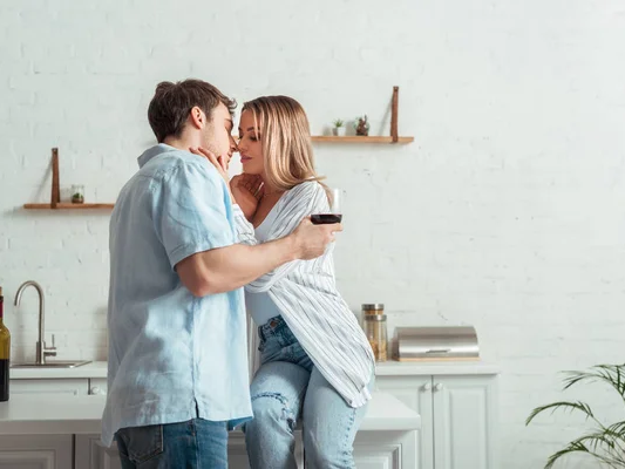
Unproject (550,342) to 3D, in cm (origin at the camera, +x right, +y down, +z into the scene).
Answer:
(125, 57, 448)

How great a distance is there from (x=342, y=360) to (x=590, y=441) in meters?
2.74

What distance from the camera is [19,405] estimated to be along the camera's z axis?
2.45m

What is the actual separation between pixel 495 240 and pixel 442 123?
0.68 metres

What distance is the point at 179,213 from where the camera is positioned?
172 cm

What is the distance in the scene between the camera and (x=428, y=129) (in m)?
4.53

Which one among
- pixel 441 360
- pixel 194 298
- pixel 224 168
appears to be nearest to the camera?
pixel 194 298

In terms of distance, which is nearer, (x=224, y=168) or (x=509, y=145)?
(x=224, y=168)

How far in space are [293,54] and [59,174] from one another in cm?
139

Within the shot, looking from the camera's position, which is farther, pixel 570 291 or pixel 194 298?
pixel 570 291

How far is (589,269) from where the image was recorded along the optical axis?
453cm

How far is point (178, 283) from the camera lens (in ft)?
5.76

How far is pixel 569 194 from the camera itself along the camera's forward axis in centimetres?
455

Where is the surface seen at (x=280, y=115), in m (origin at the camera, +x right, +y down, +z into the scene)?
(-0.10, -0.36, 2.58)

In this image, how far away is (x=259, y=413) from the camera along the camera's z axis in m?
2.04

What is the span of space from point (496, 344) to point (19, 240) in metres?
2.56

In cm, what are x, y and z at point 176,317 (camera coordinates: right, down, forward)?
(-27, 17, 172)

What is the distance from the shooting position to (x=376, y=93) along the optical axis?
4.52 m

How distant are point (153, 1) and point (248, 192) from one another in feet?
7.01

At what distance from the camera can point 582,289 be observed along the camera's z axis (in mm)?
4522

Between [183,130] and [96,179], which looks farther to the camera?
[96,179]

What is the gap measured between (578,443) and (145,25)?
307cm

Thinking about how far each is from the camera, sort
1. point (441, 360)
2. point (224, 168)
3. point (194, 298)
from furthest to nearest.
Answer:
point (441, 360), point (224, 168), point (194, 298)
